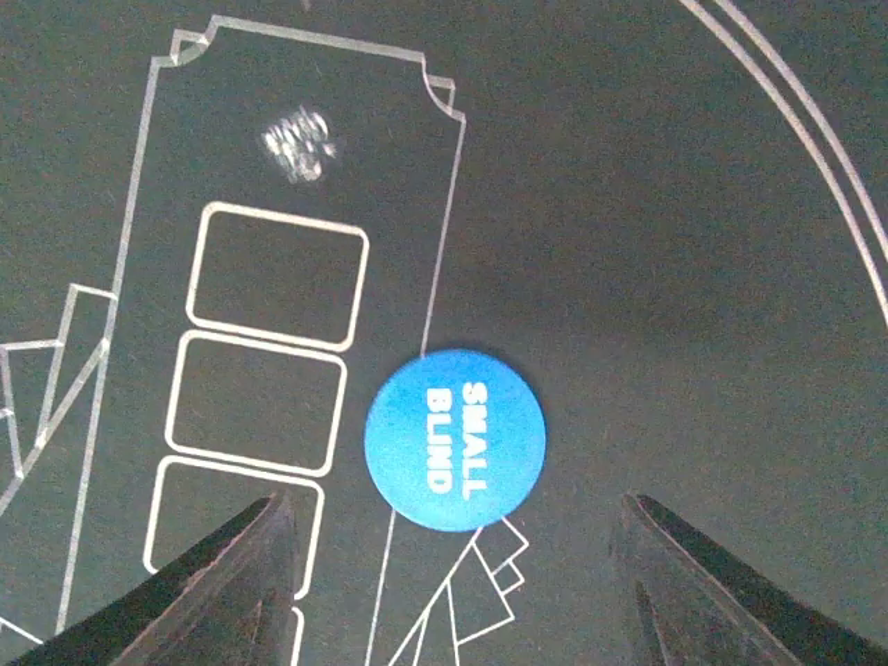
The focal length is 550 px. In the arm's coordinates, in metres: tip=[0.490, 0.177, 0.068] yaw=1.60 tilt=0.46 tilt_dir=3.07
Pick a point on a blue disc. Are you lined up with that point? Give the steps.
Blue disc: at (454, 437)
Going straight down, the gripper lands at: (444, 460)
Offset right in the image ≈ 0.002 m
Offset up in the image ≈ 0.006 m
Image right, in the arm's axes = (cos(yaw), sin(yaw)) = (cos(1.60), sin(1.60)) = (-0.029, 1.000)
Image up, in the arm's axes = (-sin(yaw), cos(yaw)) = (-1.000, -0.029)
Move = offset right * image right + offset up * image up = 0.002 * (-0.029, 1.000) + 0.006 * (-1.000, -0.029) = (-0.006, 0.002) m
New position = tip + move = (0.490, 0.177) + (-0.006, 0.002) = (0.484, 0.179) m
Distance to move = sqrt((-0.006)^2 + 0.002^2) = 0.006 m
Lined up (within 0.02 m)? 0.006 < 0.02, so yes
